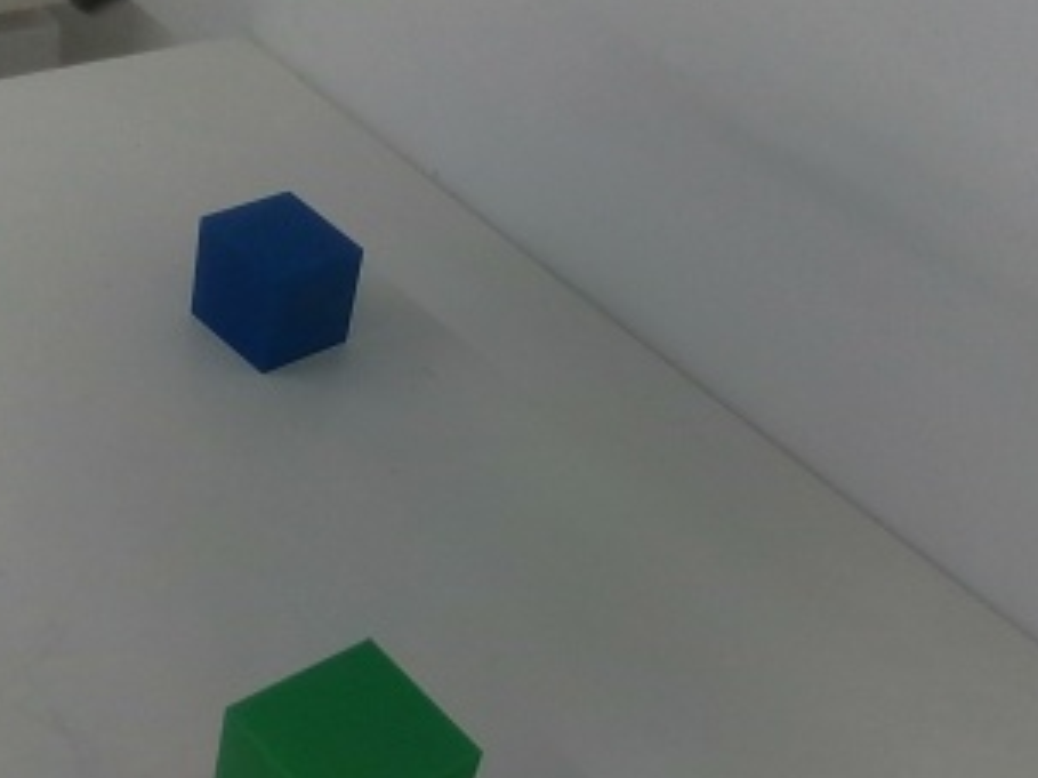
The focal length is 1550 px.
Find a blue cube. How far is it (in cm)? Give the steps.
Position in the image: (275, 255)
Opposite edges: (267, 372), (285, 194)
Span in the image = sqrt((285 - 267)^2 + (372 - 194)^2) = 179 px
Physical span: about 7.9 cm
Depth = focal length * physical span / span in the image = 1550 * 7.9 / 179 = 68.4 cm
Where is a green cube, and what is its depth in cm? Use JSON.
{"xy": [344, 752], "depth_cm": 41.4}
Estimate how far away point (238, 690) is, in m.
0.55
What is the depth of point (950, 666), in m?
0.64
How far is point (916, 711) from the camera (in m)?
0.62
